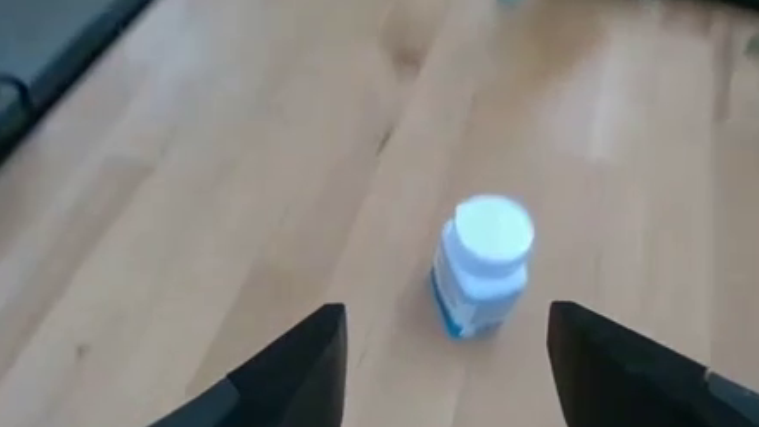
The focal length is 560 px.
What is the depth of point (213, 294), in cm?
33.3
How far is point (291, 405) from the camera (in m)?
0.068
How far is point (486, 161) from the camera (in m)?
0.409
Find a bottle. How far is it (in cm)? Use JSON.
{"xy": [481, 260], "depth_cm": 27.1}
